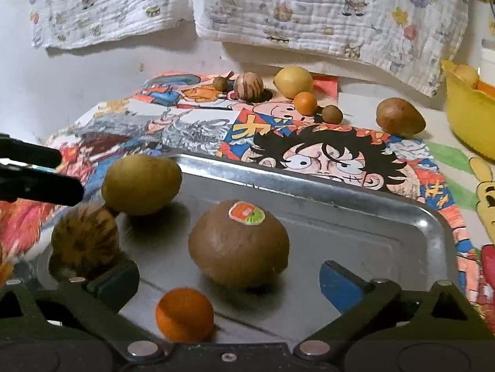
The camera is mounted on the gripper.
How wide is the kiwi at (244, 252), for grasping purposes? Use cm.

6.1 centimeters

What's the distance from my viewpoint to the small orange fruit at (183, 311)? Use cm.

15.0 centimeters

From where this photo was taken, how far away is the kiwi at (244, 252)? Use cm.

16.6 centimeters

